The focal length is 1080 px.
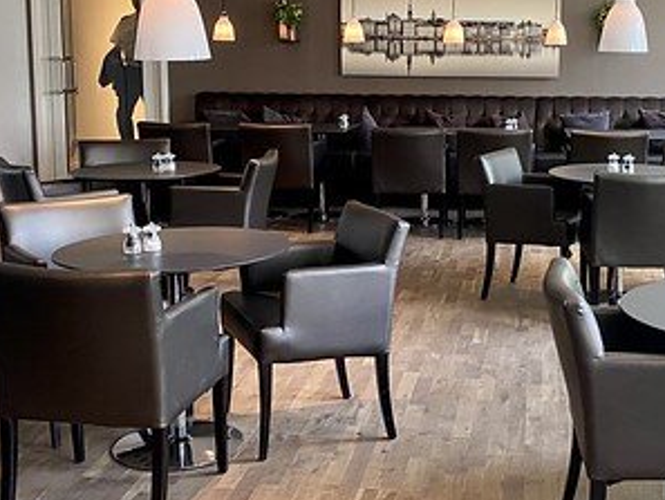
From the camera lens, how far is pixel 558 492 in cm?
367

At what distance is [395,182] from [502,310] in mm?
2204

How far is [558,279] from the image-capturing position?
313 cm

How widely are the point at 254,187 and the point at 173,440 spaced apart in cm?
250

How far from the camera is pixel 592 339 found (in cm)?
287

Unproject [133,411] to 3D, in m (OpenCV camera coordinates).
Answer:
(-0.59, 0.48, 3.34)

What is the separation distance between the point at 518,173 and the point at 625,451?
3.88 m

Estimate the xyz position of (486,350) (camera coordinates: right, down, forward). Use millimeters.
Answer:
(768, 499, 5353)

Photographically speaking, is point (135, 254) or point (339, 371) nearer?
point (135, 254)

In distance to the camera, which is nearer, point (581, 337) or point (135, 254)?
point (581, 337)

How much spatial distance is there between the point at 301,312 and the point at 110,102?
8072 millimetres

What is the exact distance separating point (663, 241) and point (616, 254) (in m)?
0.25

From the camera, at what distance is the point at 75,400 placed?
3375mm

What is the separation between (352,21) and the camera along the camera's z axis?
9.79m

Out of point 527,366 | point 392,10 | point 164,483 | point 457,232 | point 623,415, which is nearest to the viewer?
point 623,415

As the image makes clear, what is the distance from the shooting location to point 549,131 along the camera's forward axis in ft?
30.8

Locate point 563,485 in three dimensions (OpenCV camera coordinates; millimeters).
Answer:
(799, 813, 3732)

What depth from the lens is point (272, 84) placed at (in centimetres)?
1062

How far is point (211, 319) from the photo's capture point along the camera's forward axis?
365cm

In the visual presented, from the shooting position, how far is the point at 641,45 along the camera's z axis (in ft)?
20.6

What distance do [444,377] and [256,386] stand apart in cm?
85

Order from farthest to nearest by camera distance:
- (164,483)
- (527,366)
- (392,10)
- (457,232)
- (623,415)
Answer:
(392,10), (457,232), (527,366), (164,483), (623,415)

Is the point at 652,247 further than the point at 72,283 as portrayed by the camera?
Yes
